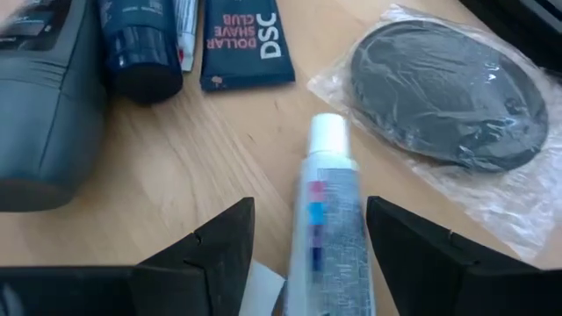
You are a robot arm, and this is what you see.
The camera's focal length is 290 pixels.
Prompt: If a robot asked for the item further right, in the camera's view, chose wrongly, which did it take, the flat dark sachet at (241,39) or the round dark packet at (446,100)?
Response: the flat dark sachet

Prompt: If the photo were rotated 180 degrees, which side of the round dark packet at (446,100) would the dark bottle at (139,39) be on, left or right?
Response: right

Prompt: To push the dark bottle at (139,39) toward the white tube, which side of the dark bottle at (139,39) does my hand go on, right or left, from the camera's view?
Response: left

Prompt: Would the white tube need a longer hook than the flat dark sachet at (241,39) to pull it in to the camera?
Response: no

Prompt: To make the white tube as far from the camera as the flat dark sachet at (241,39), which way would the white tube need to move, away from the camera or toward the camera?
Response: away from the camera

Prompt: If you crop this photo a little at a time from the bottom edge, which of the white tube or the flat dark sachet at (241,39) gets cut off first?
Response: the white tube

